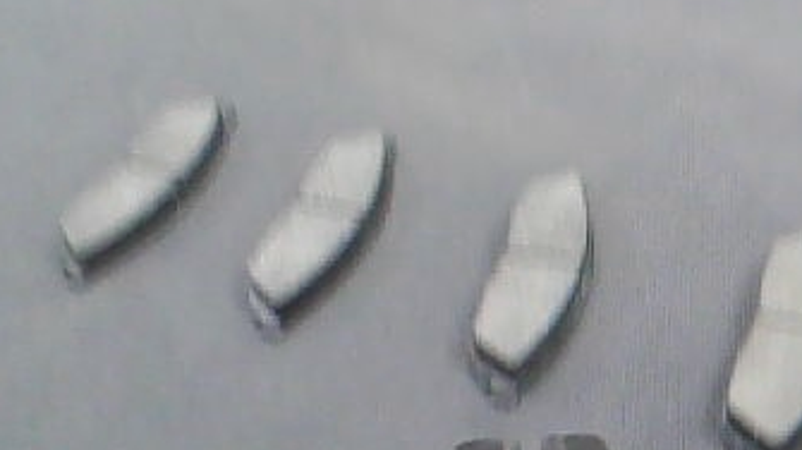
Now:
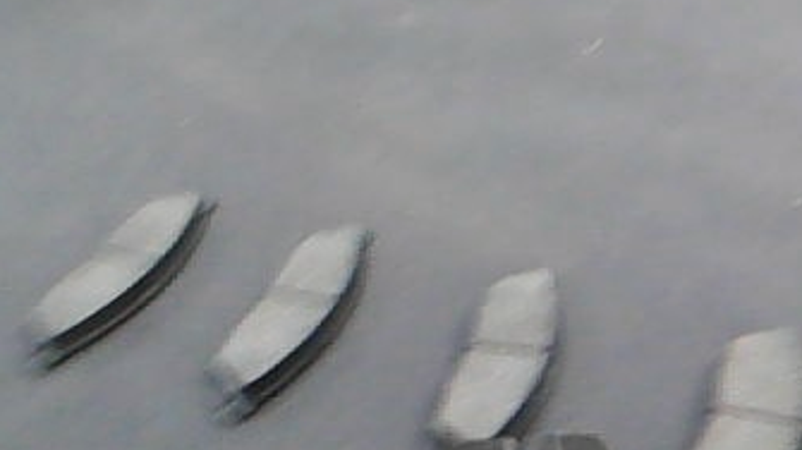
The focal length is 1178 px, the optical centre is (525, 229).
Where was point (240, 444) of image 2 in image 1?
[275, 357]
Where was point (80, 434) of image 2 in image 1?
[113, 349]
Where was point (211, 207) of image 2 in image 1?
[233, 115]
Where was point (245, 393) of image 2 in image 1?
[278, 307]
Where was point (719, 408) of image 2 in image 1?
[759, 316]
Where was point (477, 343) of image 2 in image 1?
[509, 252]
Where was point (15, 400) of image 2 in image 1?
[47, 316]
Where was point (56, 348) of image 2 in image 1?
[87, 261]
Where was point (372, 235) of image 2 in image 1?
[397, 142]
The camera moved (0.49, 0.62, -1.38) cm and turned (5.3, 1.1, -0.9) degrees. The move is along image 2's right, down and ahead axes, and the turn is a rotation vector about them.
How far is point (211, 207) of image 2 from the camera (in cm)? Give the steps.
Same point in image 1: (233, 115)
Lens distortion: small
Without the rotation = (233, 115) rotated by (-5.3, -1.1, 0.9) degrees = (211, 219)
Disparity in y = 219 - 207 = 12 px
Pixels from centre = 219 - 229 = -10 px
Depth = (focal length * move down - pixels from centre * move ahead) / disparity = (1178 * 0.62 - (-10) * (-1.38)) / 12 = (730.36 - 13.8) / 12 = 716.56 / 12 = 59.7 cm
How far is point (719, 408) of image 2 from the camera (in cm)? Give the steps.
Same point in image 1: (759, 316)
Lens distortion: small
Without the rotation = (759, 316) rotated by (-5.3, -1.1, 0.9) degrees = (736, 430)
Disparity in y = 430 - 408 = 22 px
Pixels from centre = 430 - 229 = 201 px
Depth = (focal length * move down - pixels from centre * move ahead) / disparity = (1178 * 0.62 - 201 * (-1.38)) / 22 = (730.36 - (-277.38)) / 22 = 1007.74 / 22 = 45.8 cm
